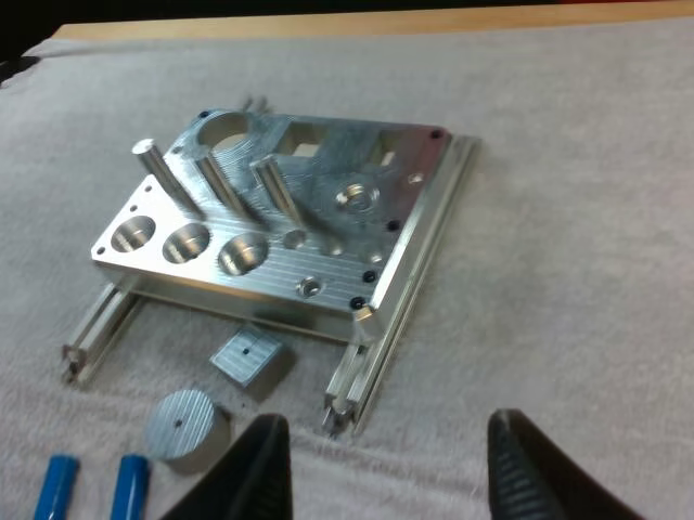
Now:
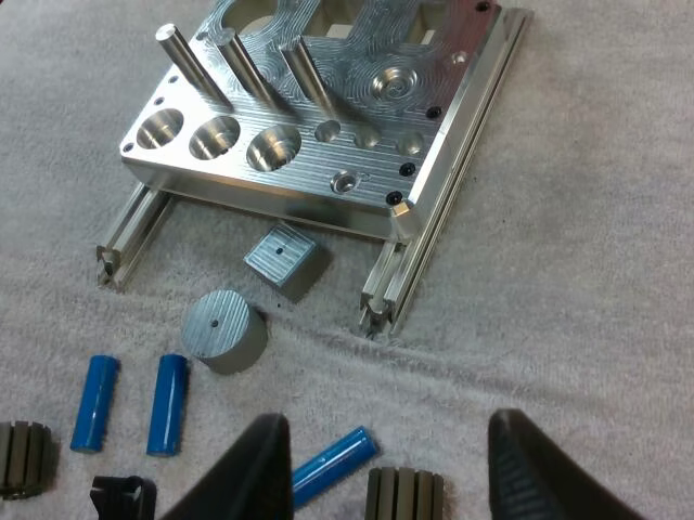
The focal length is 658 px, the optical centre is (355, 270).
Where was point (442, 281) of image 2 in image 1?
[403, 382]
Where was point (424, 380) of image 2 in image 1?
[386, 481]
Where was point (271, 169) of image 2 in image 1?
[241, 273]
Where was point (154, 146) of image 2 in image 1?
[126, 250]
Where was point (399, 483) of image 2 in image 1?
out of view
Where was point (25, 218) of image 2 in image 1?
out of view
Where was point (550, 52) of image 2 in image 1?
[498, 174]
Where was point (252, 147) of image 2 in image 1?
[222, 253]
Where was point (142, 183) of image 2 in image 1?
[112, 284]
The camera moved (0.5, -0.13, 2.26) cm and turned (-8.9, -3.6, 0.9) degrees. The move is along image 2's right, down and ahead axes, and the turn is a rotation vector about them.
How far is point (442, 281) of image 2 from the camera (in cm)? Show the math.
Same point in image 1: (403, 382)
Lens distortion: small
With the camera's turn undone = (403, 382) rotated by (8.9, 3.6, -0.9) degrees = (445, 278)
Shift in x = 445 − 442 = 3 px, too small to triangulate
Depth by eye ≈ 43.0 cm
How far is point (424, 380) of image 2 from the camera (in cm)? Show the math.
Same point in image 1: (386, 481)
Lens distortion: small
With the camera's turn undone = (386, 481) rotated by (8.9, 3.6, -0.9) degrees = (428, 373)
Shift in y = 373 − 380 = -7 px, too small to triangulate
Depth by eye ≈ 39.8 cm
